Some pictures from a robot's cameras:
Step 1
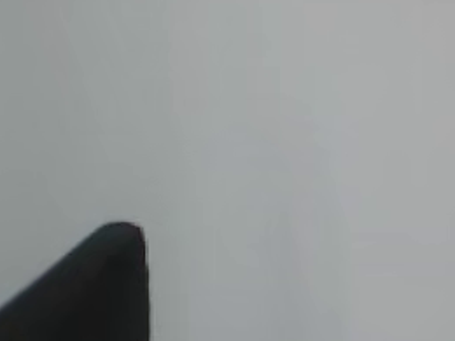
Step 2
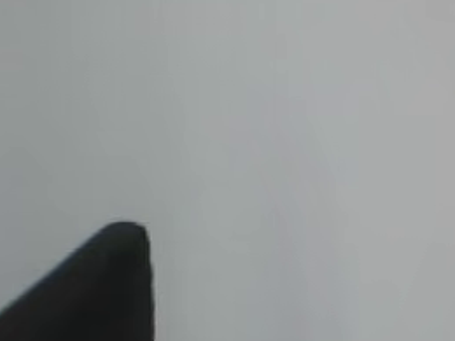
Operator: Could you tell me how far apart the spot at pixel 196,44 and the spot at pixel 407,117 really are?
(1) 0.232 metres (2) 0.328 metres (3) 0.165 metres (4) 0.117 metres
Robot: 4
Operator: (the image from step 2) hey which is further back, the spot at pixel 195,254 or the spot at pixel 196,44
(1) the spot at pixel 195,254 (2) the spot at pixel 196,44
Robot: 2
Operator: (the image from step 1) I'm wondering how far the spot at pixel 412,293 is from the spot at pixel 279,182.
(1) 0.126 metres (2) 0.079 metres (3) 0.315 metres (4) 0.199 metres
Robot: 2
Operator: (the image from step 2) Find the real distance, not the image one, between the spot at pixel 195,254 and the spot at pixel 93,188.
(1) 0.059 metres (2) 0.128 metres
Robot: 1
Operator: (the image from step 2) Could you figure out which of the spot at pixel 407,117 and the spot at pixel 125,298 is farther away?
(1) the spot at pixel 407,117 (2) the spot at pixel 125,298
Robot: 1
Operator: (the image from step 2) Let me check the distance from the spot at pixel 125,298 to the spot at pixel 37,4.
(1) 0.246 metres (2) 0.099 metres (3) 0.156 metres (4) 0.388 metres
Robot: 4
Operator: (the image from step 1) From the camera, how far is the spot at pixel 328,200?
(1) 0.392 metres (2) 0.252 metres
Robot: 1
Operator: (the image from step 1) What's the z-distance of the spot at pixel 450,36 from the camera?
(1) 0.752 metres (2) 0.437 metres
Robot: 2
